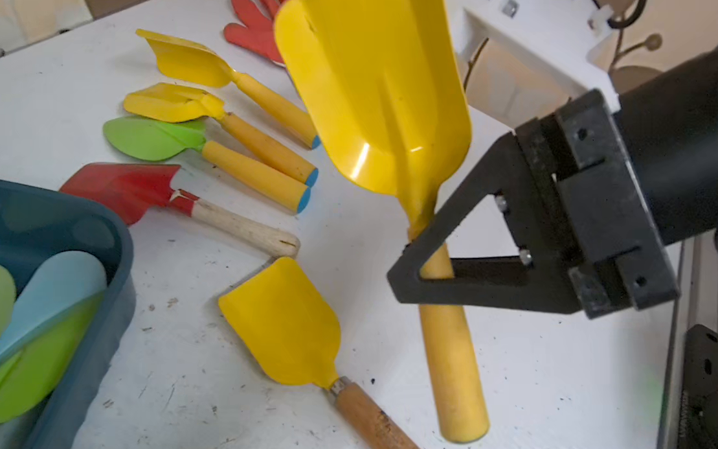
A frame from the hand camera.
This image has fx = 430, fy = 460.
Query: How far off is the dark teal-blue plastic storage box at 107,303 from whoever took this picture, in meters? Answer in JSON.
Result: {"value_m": 0.262}
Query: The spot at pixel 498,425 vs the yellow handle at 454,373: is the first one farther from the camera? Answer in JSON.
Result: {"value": true}
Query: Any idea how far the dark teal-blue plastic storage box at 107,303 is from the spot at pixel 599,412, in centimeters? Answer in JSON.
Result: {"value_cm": 36.5}
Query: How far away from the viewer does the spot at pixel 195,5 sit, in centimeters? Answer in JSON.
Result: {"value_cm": 61.5}
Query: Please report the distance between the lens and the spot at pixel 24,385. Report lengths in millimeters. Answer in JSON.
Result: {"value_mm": 249}
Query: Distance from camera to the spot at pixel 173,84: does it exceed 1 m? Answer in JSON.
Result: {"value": false}
